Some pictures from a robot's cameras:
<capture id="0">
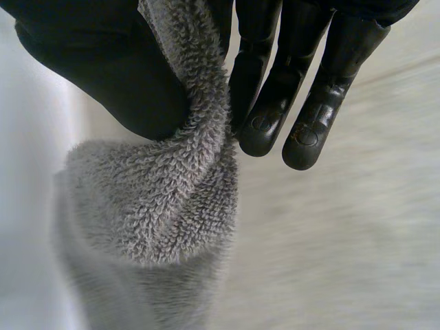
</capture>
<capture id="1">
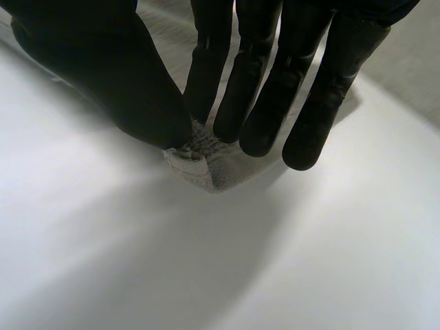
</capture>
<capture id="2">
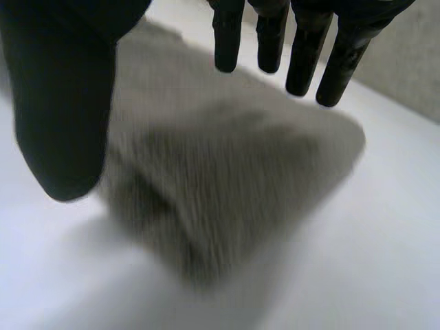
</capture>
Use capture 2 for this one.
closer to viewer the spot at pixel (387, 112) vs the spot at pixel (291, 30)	The spot at pixel (387, 112).
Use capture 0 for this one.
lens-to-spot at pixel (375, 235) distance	51.7 cm.
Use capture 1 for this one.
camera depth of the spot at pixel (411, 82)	50.9 cm.
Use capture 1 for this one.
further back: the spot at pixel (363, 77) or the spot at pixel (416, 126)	The spot at pixel (363, 77).
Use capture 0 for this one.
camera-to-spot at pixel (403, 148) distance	54.5 cm.
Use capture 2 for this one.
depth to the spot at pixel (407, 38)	53.3 cm.
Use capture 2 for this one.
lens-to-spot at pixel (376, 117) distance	50.3 cm.
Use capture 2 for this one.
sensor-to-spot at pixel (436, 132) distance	50.7 cm.
